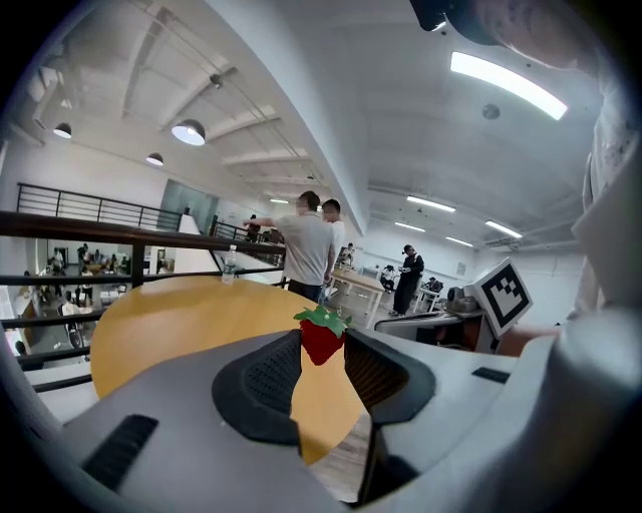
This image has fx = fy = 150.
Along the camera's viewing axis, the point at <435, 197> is 3838mm out.
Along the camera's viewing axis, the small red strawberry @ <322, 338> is 97mm out.
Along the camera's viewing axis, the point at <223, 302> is 595mm out.
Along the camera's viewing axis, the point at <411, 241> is 5751mm out.
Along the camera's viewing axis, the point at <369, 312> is 3308mm out.
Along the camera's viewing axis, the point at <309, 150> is 1506mm out.
